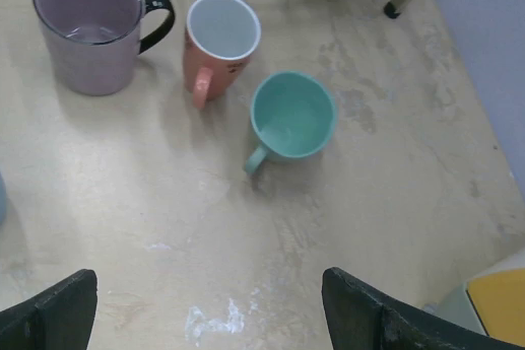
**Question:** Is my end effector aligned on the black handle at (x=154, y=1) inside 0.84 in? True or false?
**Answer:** false

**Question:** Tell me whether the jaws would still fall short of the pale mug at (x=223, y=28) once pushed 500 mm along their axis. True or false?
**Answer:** false

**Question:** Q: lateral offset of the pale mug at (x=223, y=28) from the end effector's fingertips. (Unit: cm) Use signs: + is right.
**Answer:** +1.3

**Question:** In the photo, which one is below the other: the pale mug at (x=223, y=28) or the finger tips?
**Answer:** the finger tips

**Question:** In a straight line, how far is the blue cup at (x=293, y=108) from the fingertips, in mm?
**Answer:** 324

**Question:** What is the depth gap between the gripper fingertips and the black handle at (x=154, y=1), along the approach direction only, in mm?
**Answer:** 304

